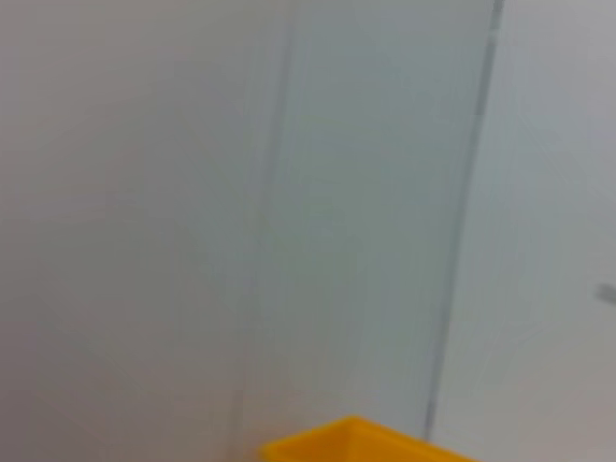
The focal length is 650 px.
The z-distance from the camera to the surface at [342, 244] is 681mm.
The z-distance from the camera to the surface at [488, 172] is 884mm.
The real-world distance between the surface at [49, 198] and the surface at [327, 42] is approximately 308mm.
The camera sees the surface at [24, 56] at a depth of 391mm.
